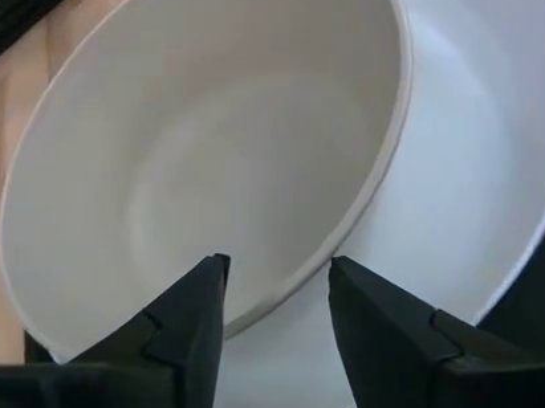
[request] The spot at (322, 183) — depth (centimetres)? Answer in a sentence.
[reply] Measured from the camera, the spot at (322, 183) is 18.5 cm away.
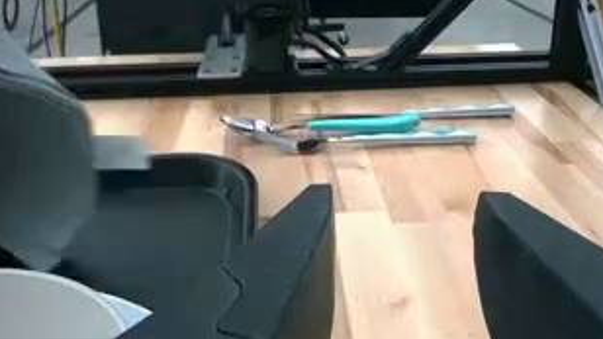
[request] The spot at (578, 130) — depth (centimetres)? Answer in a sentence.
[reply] Measured from the camera, the spot at (578, 130) is 59.5 cm away.
